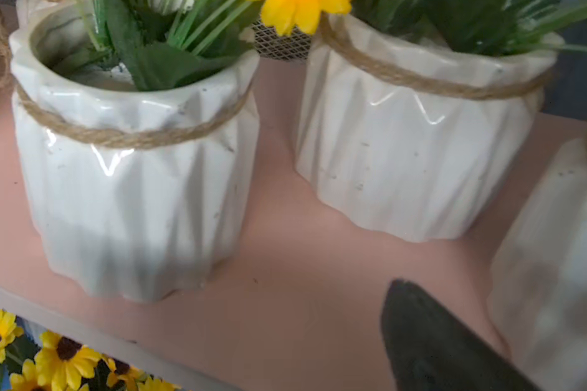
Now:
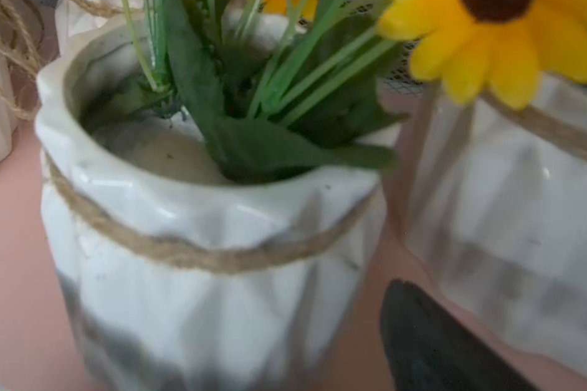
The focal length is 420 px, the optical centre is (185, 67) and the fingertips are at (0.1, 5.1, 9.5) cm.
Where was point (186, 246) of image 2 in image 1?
[116, 131]
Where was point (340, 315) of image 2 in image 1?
[225, 186]
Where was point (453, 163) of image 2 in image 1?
[319, 99]
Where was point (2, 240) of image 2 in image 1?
out of view
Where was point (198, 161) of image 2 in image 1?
[126, 86]
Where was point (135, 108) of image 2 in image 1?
[84, 62]
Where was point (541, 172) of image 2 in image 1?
[366, 96]
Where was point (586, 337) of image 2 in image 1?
[404, 212]
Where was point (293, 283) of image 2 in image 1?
[188, 155]
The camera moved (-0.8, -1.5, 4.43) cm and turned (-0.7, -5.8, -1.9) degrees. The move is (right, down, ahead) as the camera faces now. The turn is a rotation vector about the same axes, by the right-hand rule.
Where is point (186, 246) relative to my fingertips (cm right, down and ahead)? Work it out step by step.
Same point in image 1: (116, 131)
Lens distortion: small
With the camera's turn undone = (116, 131) rotated by (0.7, 5.8, 1.9) degrees = (157, 123)
Shift in y = 123 - 246 = -123 px
Pixels from centre = 123 - 67 = 56 px
Depth = (focal length * move down - pixels from centre * move ahead) / shift = (420 * (-1.5) - 56 * 4.43) / (-123) = (-630 - 248.08) / (-123) = -878.08 / (-123) = 7.1 cm
Right of the camera: about 0.0 cm
Down from the camera: about 2.8 cm
From the fingertips = (right, down, depth) - fingertips = (0.0, 2.8, 7.1) - (0.1, 5.1, 9.5) = (-0.1, -2.3, -2.4) cm
If I closed now, would that point be between the fingertips? no
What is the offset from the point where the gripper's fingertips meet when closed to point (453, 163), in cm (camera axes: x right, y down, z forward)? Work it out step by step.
Same point in image 1: (319, 99)
Lens distortion: small
With the camera's turn undone = (319, 99) rotated by (0.7, 5.8, 1.9) degrees = (366, 100)
Shift in x = 366 - 453 = -87 px
Pixels from centre = 366 - 185 = 181 px
Depth = (focal length * move right - pixels from centre * move ahead) / shift = (420 * (-0.8) - 181 * 4.43) / (-87) = (-336 - 801.83) / (-87) = -1137.83 / (-87) = 13.1 cm
Right of the camera: about 8.4 cm
Down from the camera: about 2.8 cm
From the fingertips = (right, down, depth) - fingertips = (8.4, 2.8, 13.1) - (0.1, 5.1, 9.5) = (8.3, -2.3, 3.6) cm
If I closed now, would that point be between the fingertips? no
